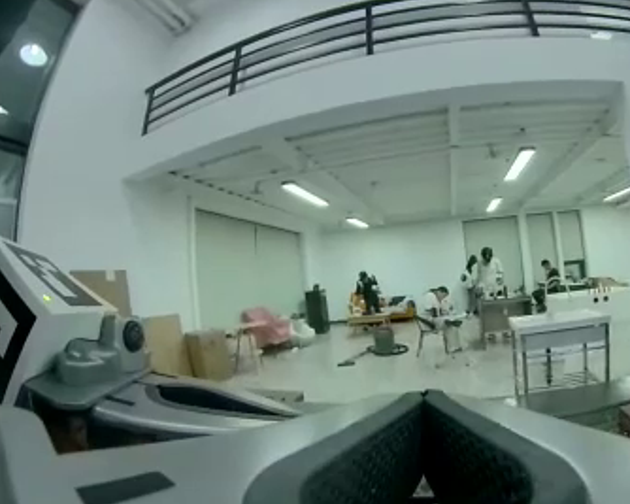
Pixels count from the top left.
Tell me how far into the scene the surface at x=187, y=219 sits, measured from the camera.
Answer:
4.46m
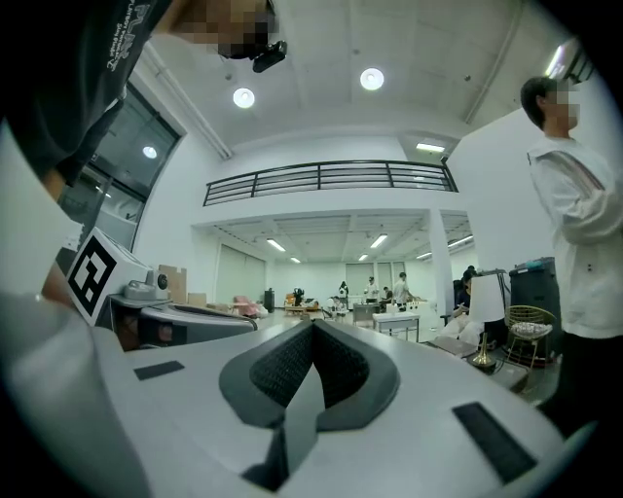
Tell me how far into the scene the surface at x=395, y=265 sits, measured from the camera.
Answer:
6.15m
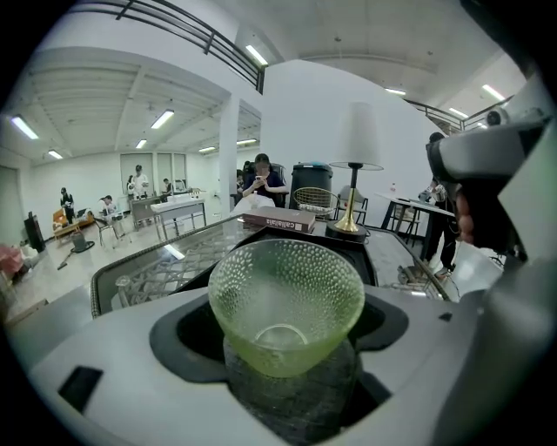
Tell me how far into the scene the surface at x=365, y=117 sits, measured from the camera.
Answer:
0.25m
